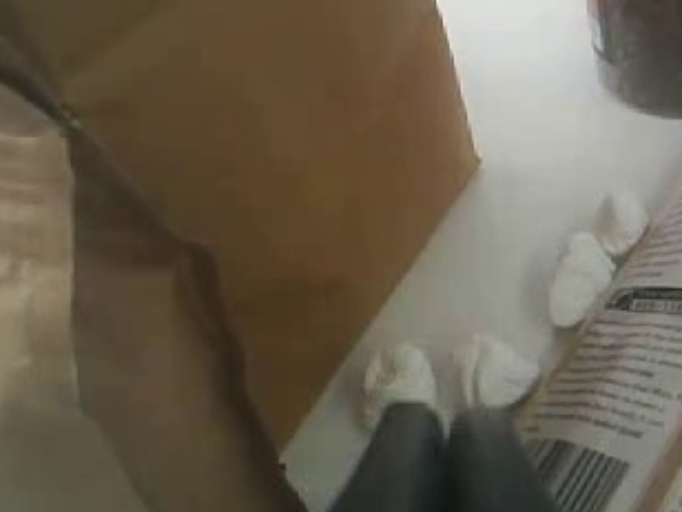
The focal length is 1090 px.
farther target (point (269,453), point (32,176)):
Point (269,453).
line length point (122,353) to point (658,273):
0.161 m.
depth reading for point (116,355):
0.210 m.
closest between point (658,273) and point (52,29):
Point (52,29).
point (122,353) depth value:
0.211 m.
depth to point (375,100):
0.321 m.
